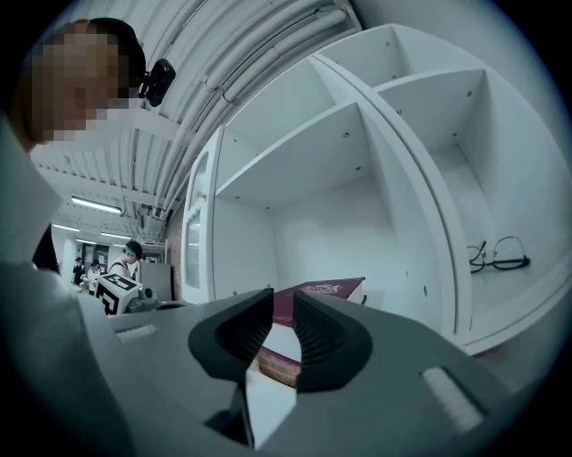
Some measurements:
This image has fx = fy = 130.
> I'd like the distance from the camera to the point at <238, 128>. No need to be exact. Answer in a sentence.
I'd say 44 cm.
> camera to the point at <309, 165> distance pls
No need to be exact. Answer in a sentence.
The depth is 28 cm.
> How far into the scene is the point at <290, 103>, counting from the camera? No need to be exact. Tell me briefly.
Approximately 37 cm.
> The point at <282, 129> or the point at <271, 110>, farther from camera? Answer in a sentence.
My answer is the point at <282, 129>.
> The point at <261, 123> and the point at <331, 169>: which one is nearer to the camera? Tell me briefly.
Going with the point at <331, 169>.
